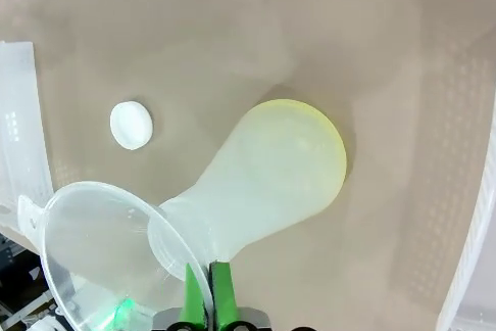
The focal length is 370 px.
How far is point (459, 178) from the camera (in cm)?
24.0
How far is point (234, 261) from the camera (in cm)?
39.7
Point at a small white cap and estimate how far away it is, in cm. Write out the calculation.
Pixel: (131, 123)
Edges: (131, 101), (131, 149)
Size in pixels = 149 - 101 = 48 px
Actual size: about 5.5 cm
Depth = focal length * actual size / size in pixels = 370 * 5.5 / 48 = 42.4 cm
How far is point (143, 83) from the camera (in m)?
0.38
